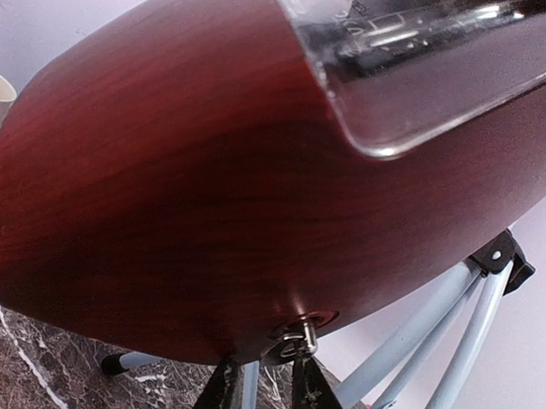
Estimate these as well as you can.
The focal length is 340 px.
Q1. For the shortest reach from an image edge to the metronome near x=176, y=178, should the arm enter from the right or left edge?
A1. left

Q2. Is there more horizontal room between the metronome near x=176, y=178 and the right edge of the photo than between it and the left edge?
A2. yes

